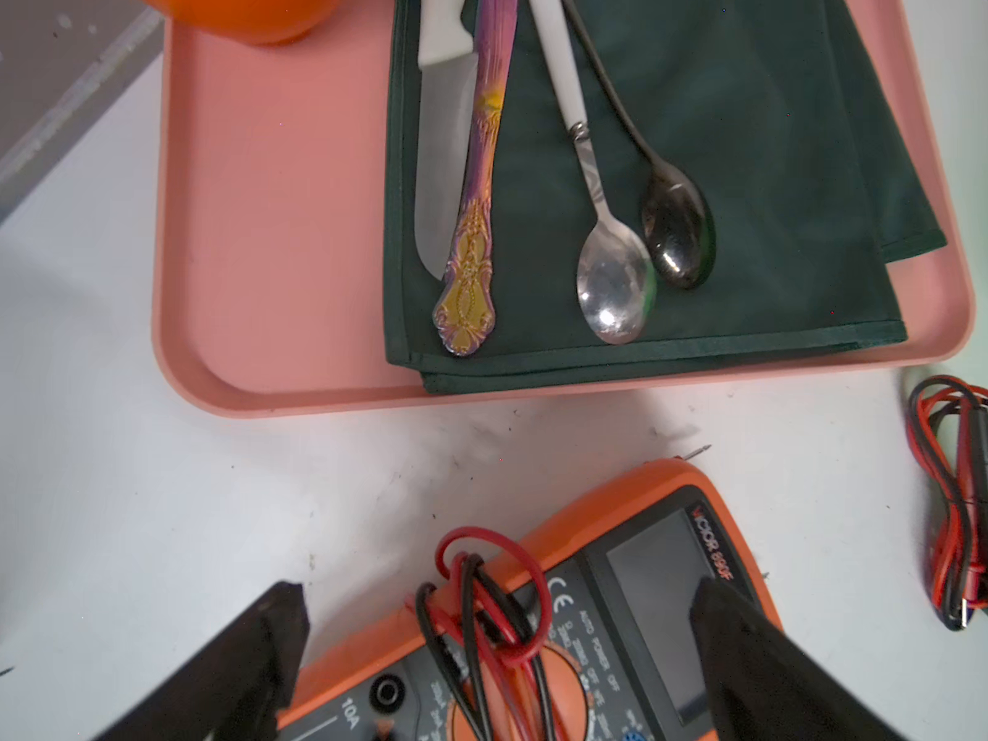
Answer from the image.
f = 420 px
Q: how much to nudge the hand left or right for the pink tray at (270, 189)
A: left: 100mm
Q: Does the end effector need a leftward or rightward shift to align with the orange multimeter at (628, 549)?
A: right
Q: How far away from the viewer does the orange multimeter at (628, 549) sit?
A: 141mm
Q: wrist view, fingers at the pink tray at (270, 189), up or down?
A: up
Q: Distance the end effector must still advance to come level with the pink tray at (270, 189)?
A: 132mm
